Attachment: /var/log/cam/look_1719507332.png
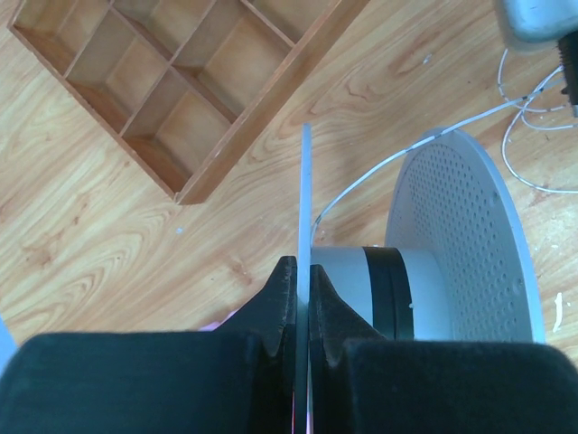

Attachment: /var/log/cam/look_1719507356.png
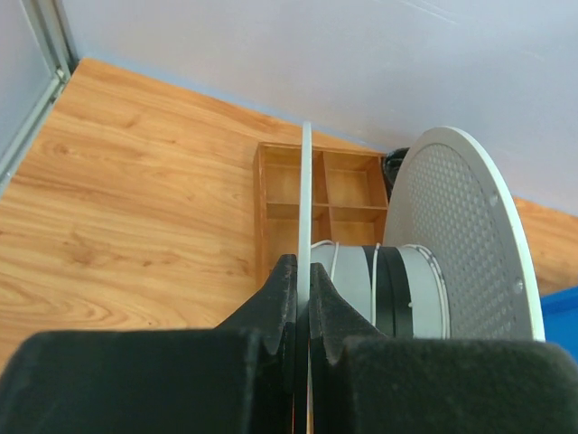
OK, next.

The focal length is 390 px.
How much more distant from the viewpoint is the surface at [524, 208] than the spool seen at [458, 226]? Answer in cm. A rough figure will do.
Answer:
51
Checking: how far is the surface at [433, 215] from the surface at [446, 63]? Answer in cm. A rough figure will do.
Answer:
37
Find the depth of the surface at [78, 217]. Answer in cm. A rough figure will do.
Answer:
47
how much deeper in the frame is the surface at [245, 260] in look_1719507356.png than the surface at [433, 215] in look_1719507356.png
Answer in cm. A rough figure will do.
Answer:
32
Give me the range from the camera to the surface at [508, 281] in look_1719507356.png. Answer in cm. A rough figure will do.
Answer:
11
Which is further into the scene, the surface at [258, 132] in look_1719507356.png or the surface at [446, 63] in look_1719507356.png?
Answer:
surface at [258, 132] in look_1719507356.png
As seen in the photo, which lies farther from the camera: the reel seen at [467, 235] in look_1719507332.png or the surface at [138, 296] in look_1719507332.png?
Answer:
surface at [138, 296] in look_1719507332.png
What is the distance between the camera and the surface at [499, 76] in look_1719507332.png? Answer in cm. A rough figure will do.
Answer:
32
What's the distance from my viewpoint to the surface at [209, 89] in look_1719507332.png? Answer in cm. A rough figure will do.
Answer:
39
